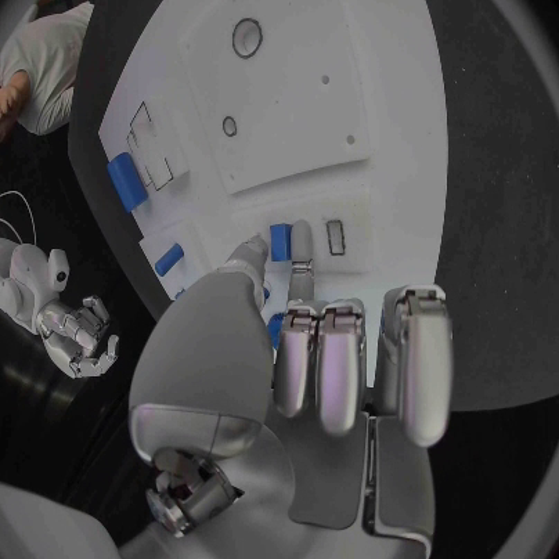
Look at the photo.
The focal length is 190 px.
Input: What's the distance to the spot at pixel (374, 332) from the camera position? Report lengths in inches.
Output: 7 inches.
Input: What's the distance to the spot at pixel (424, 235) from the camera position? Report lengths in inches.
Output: 4 inches.
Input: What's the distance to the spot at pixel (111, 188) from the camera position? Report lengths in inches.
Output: 11 inches.
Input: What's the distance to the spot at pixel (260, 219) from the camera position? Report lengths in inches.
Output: 6 inches.
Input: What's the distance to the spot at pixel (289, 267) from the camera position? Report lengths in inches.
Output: 7 inches.
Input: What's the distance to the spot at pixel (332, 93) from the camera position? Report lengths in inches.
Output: 3 inches.
